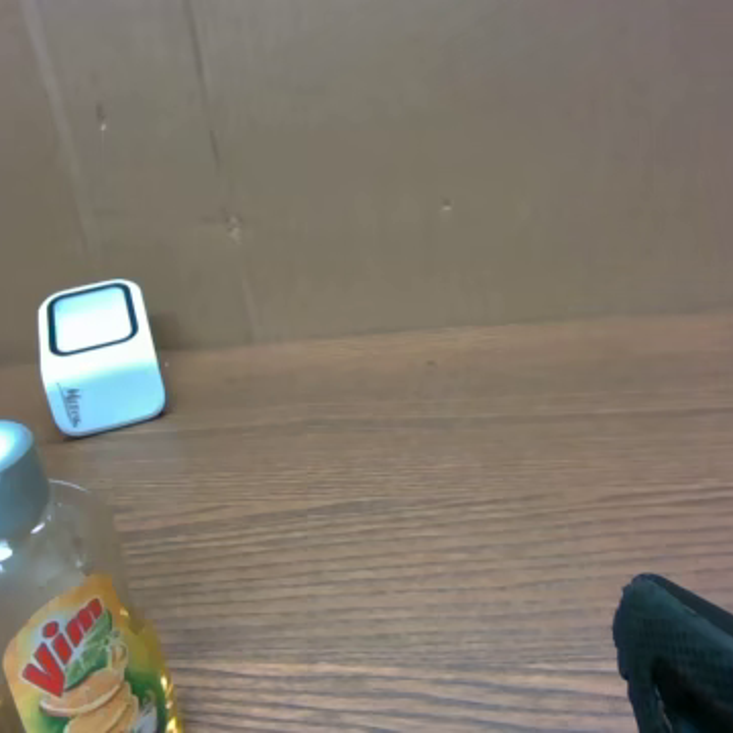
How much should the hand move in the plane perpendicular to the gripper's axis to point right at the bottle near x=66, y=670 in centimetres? Left 7.8 centimeters and down 11.1 centimeters.
